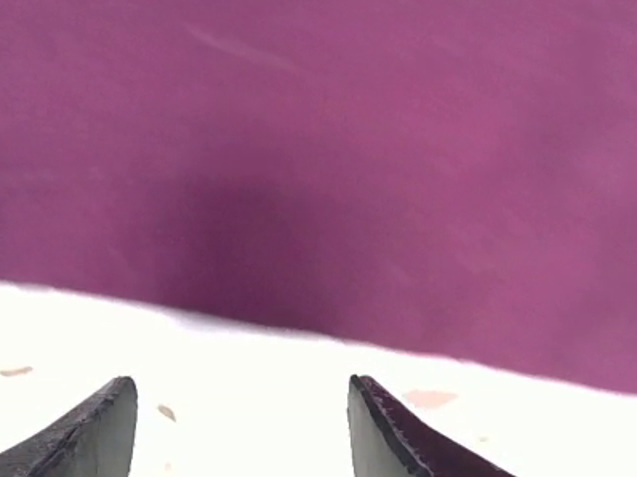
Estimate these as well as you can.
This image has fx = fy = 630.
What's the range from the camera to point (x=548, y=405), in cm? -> 18.2 centimeters
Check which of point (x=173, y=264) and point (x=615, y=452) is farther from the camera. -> point (x=615, y=452)
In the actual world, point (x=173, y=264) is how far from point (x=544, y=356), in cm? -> 10.4 centimeters
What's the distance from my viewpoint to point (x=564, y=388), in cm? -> 18.0 centimeters
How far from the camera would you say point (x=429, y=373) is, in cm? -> 17.6 centimeters
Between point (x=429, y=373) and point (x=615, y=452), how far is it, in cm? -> 6.6 centimeters
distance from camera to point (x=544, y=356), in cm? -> 17.4 centimeters
